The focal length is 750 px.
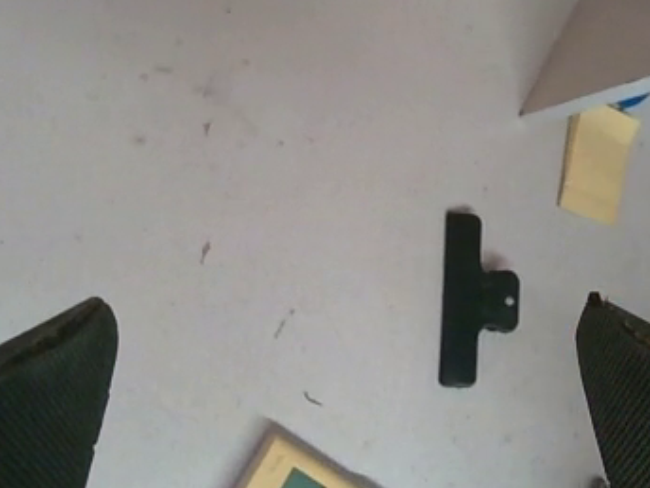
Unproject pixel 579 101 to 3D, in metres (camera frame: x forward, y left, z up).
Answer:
(0.420, -0.147, 0.082)

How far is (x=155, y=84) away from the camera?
1.213 ft

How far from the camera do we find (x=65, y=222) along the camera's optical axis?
1.145 ft

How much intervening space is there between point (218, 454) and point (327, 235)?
0.414 feet

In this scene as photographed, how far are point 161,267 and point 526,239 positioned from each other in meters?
0.228

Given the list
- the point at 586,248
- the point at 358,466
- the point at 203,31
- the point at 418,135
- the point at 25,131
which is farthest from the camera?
the point at 586,248

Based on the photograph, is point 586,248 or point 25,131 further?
point 586,248

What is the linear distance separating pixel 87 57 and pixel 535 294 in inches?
11.61

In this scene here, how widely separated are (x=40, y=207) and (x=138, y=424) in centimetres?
11.2

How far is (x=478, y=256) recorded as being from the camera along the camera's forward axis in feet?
1.430

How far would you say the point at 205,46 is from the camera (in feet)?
1.250

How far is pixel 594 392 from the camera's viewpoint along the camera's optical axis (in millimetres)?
135

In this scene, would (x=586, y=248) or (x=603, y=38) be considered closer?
(x=603, y=38)

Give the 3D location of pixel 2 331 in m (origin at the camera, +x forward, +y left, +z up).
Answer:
(0.336, 0.143, -0.039)

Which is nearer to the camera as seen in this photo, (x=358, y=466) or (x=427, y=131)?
(x=358, y=466)

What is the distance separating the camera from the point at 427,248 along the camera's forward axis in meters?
0.432

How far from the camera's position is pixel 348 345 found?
0.407 metres

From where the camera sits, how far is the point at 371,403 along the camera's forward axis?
0.411m

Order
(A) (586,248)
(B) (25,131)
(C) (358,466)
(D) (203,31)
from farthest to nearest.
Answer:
(A) (586,248), (C) (358,466), (D) (203,31), (B) (25,131)

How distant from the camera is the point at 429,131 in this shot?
43.7cm

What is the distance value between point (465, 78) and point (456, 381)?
182 millimetres

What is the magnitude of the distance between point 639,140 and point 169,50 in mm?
331

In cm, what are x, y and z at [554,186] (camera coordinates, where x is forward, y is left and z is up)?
(47.5, -14.9, 3.7)
